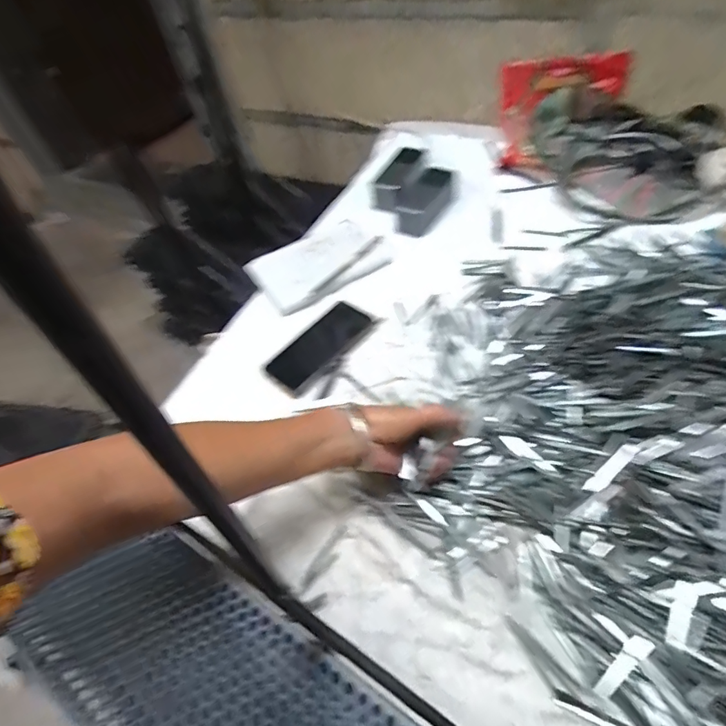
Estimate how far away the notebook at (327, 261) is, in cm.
71.7
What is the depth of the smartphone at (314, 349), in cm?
62.7
